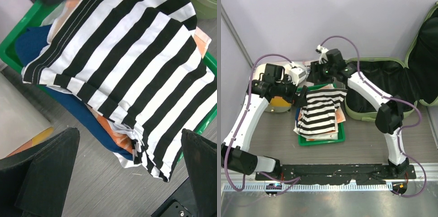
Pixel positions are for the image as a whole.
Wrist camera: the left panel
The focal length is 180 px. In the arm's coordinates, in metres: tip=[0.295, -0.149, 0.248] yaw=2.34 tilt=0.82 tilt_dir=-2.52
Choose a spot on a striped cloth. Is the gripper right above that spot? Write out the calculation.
Striped cloth: at (138, 77)
Spot straight below the gripper: (119, 117)
Offset right in the picture ≈ 0.029 m
Offset up in the picture ≈ 0.059 m
Picture right, in the arm's axes = (cos(yaw), sin(yaw)) = (cos(2.34), sin(2.34)) = (-0.696, 0.718)
Picture up, in the arm's axes = (-sin(yaw), cos(yaw)) = (-0.718, -0.696)
Move = offset right · picture right + offset up · picture up = 0.029 · (-0.696, 0.718) + 0.059 · (-0.718, -0.696) = (-0.063, -0.020) m
Target = tip + move = (0.295, -0.149) + (-0.063, -0.020) = (0.232, -0.169) m
Distance to move = √((-0.063)² + (-0.020)²) = 0.066 m
Lined up (within 0.02 m)? 0.066 ≥ 0.02, so no
